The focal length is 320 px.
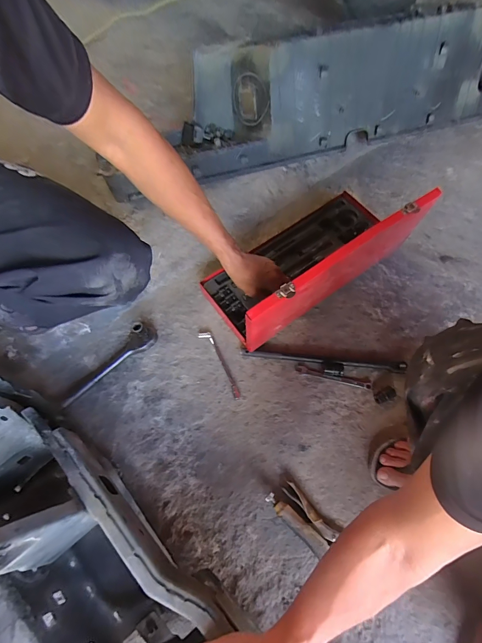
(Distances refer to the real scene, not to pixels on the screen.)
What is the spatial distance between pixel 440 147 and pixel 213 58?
0.67 metres

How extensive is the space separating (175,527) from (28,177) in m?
0.60

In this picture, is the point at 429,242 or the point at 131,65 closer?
the point at 429,242

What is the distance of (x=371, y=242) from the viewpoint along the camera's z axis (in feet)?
1.99

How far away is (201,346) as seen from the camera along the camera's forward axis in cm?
71.9

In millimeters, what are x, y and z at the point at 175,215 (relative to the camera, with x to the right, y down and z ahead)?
(-102, -164, 585)

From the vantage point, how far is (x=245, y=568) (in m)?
0.51

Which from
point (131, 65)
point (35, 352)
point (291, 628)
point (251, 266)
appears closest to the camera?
point (291, 628)

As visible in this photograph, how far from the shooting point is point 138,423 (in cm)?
65.4

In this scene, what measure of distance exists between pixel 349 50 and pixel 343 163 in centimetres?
22.1

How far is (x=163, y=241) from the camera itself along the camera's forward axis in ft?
2.68

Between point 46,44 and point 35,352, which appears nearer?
point 46,44

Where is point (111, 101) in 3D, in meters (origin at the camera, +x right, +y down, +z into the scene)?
(-0.154, -0.261, 0.468)

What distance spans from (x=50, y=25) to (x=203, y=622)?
721 mm

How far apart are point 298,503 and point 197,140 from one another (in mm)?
855

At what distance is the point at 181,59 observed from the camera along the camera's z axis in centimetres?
109.7

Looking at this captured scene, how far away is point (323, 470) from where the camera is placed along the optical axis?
1.875 feet

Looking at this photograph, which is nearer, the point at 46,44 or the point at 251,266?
the point at 46,44

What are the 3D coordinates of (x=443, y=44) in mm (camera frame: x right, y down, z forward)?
(531, -694, 909)

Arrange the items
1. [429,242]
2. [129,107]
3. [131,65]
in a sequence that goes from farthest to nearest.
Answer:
[131,65] > [429,242] > [129,107]

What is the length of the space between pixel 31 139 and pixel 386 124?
91.4 centimetres

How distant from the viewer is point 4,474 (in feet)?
1.88

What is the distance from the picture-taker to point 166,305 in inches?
30.56
